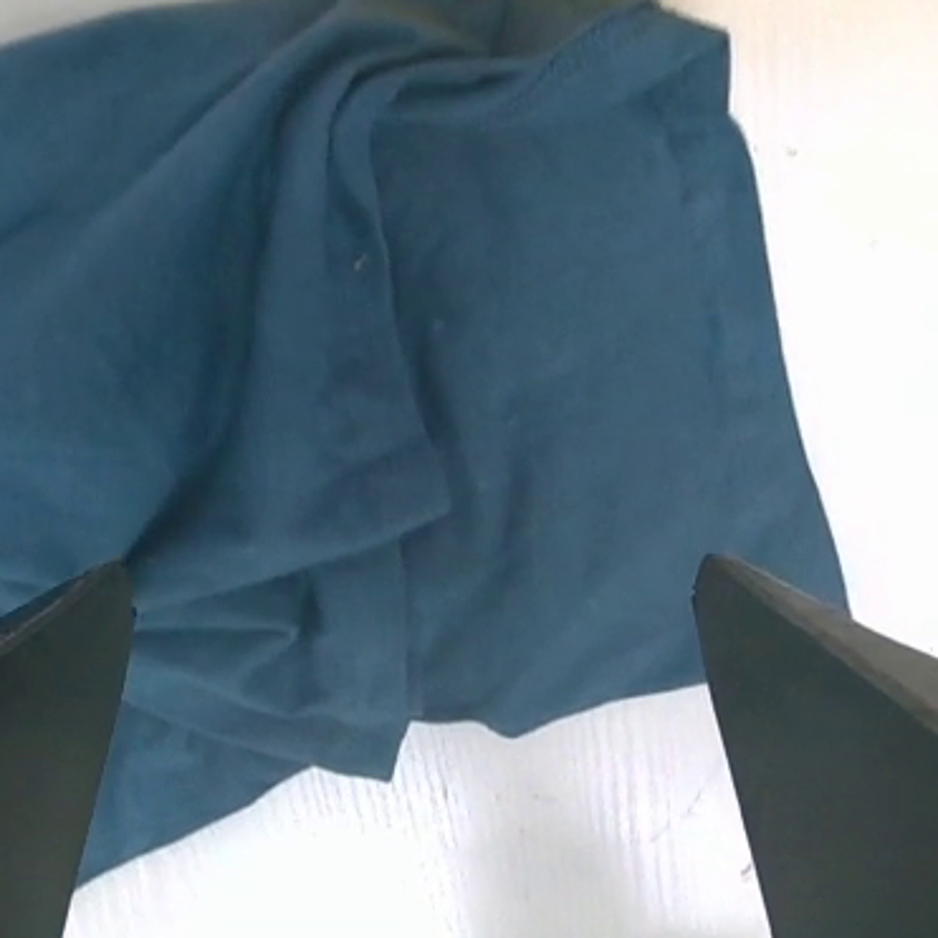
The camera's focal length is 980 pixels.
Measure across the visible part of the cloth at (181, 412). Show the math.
Physical size ≈ 20.9 cm
Edges: (118, 15), (244, 801)
Size in the image = √((244 - 118)² + (801 - 15)²) = 796 px
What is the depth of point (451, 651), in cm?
27.0
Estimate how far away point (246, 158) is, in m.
0.21
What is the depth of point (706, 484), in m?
0.27
